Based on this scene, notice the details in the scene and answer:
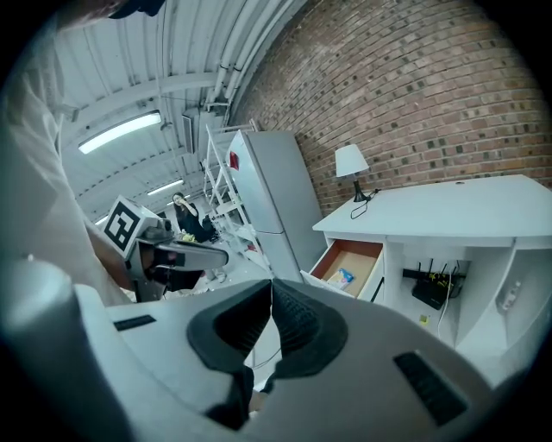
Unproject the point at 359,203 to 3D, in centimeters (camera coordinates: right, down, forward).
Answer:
(53.9, -9.3, 75.3)

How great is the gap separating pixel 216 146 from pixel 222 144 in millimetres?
268

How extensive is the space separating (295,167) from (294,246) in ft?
2.297

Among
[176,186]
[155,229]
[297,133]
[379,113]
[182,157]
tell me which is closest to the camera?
[155,229]

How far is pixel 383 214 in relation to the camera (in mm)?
481

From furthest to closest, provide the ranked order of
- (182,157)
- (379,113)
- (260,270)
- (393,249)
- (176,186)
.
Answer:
(176,186), (182,157), (260,270), (379,113), (393,249)

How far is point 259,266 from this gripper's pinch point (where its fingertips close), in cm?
213.4

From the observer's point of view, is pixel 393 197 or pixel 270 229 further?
pixel 270 229

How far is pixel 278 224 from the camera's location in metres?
1.006

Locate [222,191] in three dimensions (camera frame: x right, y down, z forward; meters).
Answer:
(-0.988, -0.495, 2.303)

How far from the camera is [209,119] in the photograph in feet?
5.724

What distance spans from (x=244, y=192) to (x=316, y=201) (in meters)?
0.699

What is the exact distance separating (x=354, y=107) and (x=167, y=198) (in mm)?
5275

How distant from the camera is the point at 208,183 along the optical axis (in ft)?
10.675

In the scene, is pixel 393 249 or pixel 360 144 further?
pixel 360 144

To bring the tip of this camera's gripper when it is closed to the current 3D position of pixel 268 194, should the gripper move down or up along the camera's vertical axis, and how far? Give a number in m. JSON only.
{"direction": "up", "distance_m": 0.226}

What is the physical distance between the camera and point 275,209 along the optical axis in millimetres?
996

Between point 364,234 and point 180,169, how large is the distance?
4.573 metres

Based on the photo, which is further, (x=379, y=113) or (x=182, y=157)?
(x=182, y=157)

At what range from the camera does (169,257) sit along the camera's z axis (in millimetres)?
151

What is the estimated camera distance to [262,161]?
94.6 cm

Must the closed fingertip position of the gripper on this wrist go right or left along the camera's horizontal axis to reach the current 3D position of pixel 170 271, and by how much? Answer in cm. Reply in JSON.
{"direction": "left", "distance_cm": 17.8}

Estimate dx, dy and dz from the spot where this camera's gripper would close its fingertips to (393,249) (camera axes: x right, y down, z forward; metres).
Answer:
(0.571, 0.100, 0.380)

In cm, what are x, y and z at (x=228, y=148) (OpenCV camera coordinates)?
(-59.4, -88.0, 148.1)

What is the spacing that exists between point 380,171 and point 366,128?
319 mm

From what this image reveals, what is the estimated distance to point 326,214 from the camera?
132.7 cm

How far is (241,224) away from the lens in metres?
2.273
